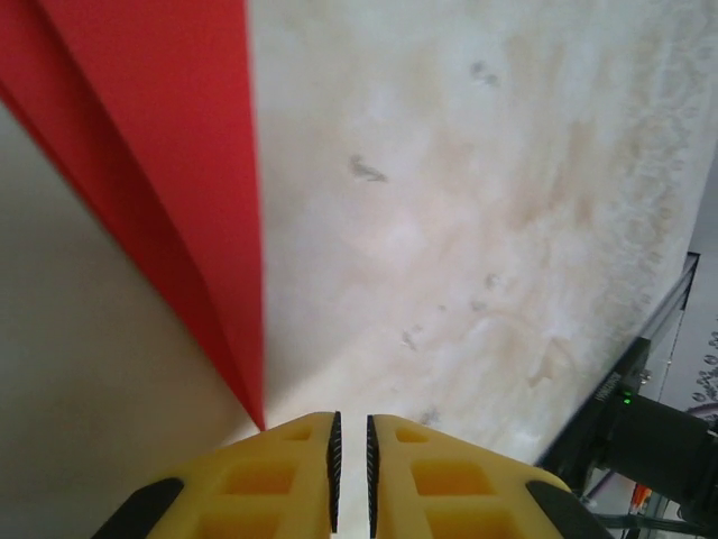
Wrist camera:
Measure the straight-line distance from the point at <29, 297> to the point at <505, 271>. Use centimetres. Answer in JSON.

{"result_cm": 14.9}

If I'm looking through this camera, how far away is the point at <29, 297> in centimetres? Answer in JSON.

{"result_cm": 6.2}

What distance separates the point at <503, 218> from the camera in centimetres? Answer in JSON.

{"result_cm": 15.5}

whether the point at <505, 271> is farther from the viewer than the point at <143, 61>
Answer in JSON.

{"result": true}

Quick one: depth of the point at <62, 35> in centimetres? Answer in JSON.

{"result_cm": 5.7}

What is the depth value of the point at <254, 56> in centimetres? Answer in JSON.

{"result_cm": 7.6}

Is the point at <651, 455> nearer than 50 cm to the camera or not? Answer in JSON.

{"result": true}

